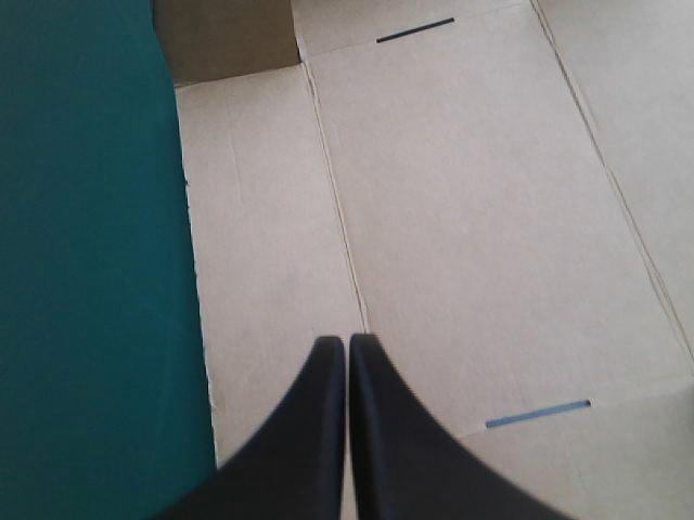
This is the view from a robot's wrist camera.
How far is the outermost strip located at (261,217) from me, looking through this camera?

356 mm

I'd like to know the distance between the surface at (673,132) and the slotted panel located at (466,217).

139 mm

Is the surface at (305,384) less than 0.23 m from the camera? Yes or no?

Yes

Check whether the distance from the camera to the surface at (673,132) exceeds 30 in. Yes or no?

No

